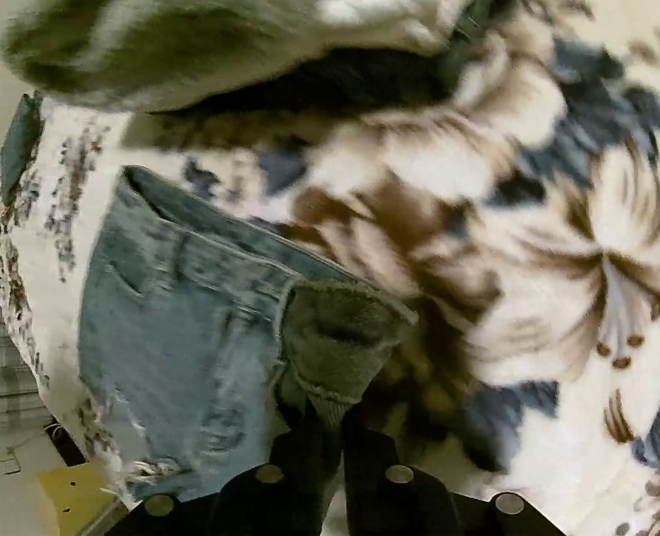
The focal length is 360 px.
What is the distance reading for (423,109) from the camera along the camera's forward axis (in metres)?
0.20

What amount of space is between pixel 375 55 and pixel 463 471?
23.2cm

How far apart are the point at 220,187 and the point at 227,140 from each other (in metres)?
0.04

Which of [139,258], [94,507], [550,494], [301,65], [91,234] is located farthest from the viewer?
[94,507]

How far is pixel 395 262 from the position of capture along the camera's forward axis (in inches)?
7.81

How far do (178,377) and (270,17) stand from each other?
26.0 cm

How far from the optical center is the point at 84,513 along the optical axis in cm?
73.9

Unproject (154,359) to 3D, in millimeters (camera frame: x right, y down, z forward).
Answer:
(-155, 77, 282)

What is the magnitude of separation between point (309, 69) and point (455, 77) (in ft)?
0.30

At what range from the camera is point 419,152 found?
0.20m

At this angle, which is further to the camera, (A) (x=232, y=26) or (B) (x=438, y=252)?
(B) (x=438, y=252)

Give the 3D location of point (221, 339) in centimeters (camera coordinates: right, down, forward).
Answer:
(-7.5, 4.9, 23.9)

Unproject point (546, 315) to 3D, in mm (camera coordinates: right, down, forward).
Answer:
(102, 20, 147)

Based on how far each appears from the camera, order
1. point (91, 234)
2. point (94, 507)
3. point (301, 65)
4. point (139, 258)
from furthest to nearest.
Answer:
point (94, 507) > point (91, 234) > point (139, 258) > point (301, 65)

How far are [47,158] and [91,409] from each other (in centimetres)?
50.8

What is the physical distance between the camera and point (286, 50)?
16.6cm

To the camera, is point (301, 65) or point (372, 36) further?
point (301, 65)

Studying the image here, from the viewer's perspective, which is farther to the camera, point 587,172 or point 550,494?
point 587,172

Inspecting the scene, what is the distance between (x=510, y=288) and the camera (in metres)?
0.16

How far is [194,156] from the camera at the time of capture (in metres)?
0.30

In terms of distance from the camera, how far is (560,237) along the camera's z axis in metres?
0.15

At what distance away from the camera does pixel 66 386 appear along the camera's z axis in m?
0.41

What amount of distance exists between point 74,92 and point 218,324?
0.733 ft
